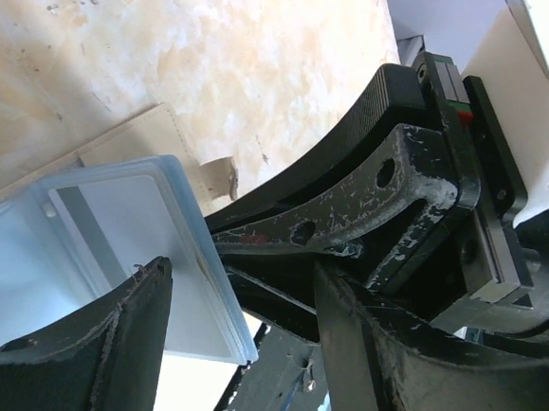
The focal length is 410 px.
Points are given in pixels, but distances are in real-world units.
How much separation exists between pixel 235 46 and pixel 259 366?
8.30 inches

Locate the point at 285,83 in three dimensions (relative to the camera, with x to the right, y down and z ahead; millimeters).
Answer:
(8, -88, 298)

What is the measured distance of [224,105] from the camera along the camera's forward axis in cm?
24.6

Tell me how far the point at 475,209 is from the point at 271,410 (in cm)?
24.7

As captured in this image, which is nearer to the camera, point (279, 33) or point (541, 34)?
point (541, 34)

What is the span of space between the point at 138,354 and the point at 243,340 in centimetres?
6.5

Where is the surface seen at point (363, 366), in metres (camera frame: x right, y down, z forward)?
(0.019, 0.035, 0.089)

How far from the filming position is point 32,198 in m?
0.15

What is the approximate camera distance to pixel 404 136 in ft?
0.33

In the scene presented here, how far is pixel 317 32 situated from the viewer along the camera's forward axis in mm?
333

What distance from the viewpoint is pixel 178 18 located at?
0.701 feet

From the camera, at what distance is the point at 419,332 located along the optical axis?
0.08 metres

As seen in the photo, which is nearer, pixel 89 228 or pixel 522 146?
pixel 522 146

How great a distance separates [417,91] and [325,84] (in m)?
0.24

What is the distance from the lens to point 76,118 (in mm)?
169

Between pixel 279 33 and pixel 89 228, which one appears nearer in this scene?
pixel 89 228

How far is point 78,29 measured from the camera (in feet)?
0.55

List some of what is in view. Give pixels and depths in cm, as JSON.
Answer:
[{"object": "blue leaf", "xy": [118, 252], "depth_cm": 15.5}]
